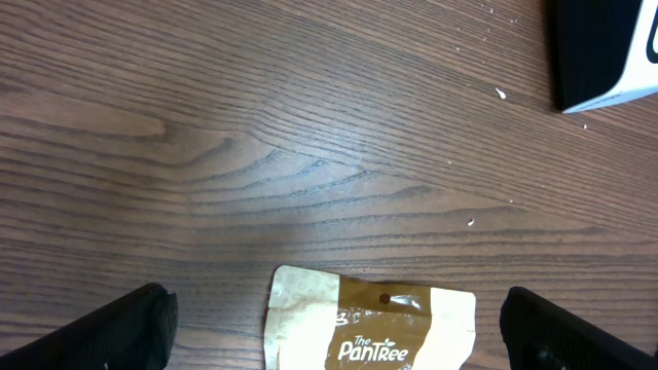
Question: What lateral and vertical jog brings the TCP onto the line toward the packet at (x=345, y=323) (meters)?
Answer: Needs 0.010m right and 0.103m down to point at the packet at (x=345, y=323).

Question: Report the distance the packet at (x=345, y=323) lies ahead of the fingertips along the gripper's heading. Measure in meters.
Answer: 0.085m ahead.

